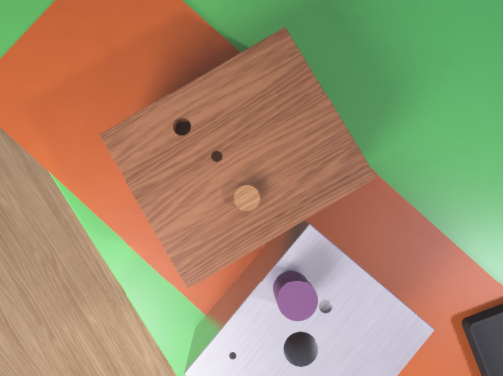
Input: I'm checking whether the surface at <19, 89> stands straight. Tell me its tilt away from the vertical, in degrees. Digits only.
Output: 90
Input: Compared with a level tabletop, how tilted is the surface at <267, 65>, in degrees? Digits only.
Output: 0
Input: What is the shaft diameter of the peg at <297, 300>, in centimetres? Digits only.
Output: 2.7
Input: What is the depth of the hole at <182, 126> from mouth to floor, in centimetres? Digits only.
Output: 1.8
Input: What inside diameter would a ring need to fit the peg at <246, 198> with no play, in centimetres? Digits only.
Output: 1.9
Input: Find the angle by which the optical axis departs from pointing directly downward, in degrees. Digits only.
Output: 4
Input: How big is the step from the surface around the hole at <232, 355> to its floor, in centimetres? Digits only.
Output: 0.5
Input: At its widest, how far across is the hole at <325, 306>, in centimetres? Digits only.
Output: 1.0
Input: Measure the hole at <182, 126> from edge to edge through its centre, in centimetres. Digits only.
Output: 1.4
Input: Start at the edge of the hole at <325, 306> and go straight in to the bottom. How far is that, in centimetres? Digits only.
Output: 0.4
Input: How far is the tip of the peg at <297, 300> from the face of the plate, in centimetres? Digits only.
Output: 2.2
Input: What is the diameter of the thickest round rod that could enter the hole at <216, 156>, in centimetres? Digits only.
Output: 0.9
